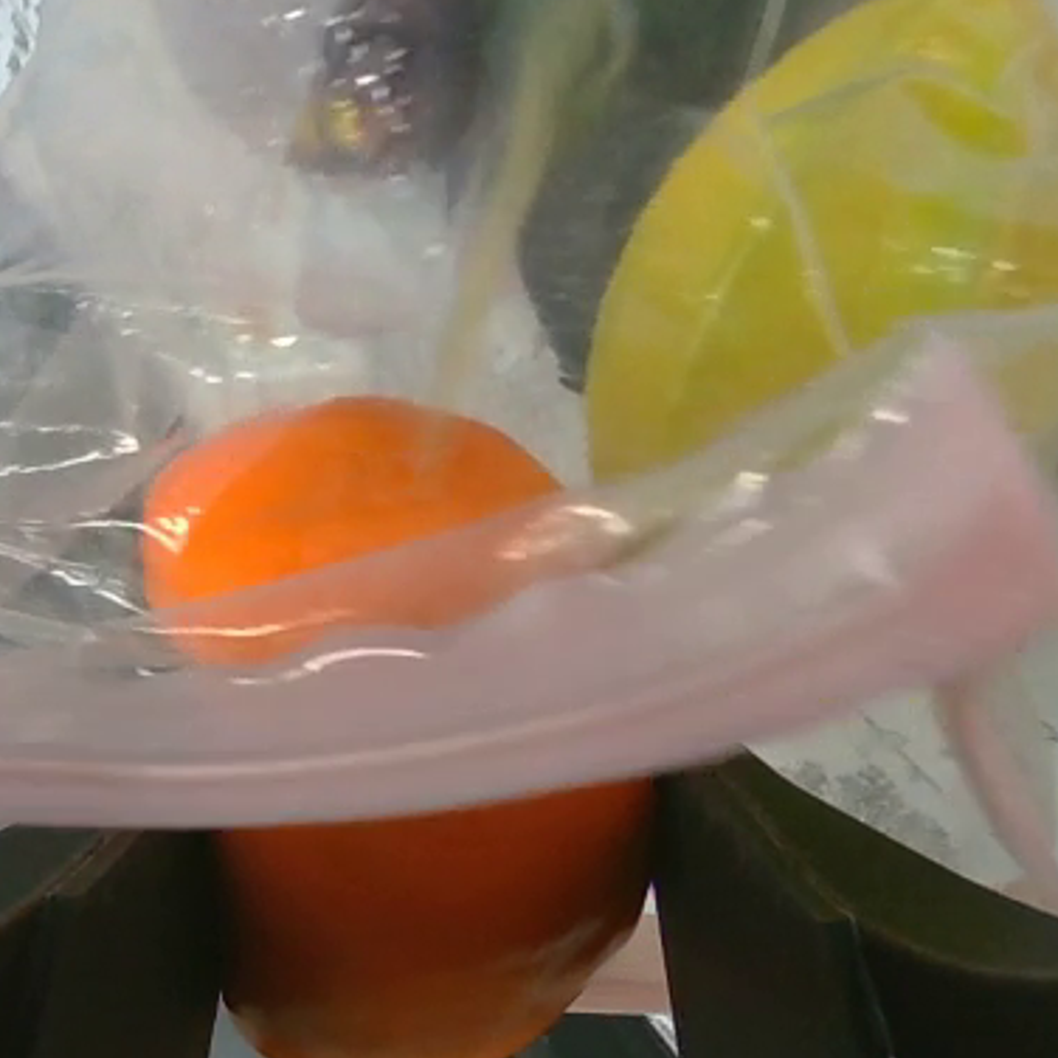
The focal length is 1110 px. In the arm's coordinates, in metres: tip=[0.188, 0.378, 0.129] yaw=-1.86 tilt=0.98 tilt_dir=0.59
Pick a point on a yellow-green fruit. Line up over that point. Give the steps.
Yellow-green fruit: at (913, 170)
Where the gripper would land: (878, 558)
Gap right in the image ≈ 0.029 m
Gap up in the image ≈ 0.070 m
Image right, in the arm's axes = (cos(yaw), sin(yaw)) = (cos(-1.86), sin(-1.86)) = (-0.285, -0.958)
Image up, in the arm's axes = (-sin(yaw), cos(yaw)) = (0.958, -0.285)
Move = gap right × image right + gap up × image up = 0.029 × (-0.285, -0.958) + 0.070 × (0.958, -0.285) = (0.059, -0.048) m
Target = tip + move = (0.188, 0.378) + (0.059, -0.048) = (0.247, 0.330) m
Length of the move = √(0.059² + (-0.048)²) = 0.076 m
Lined up already (within 0.02 m)? 0.076 ≥ 0.02, so no
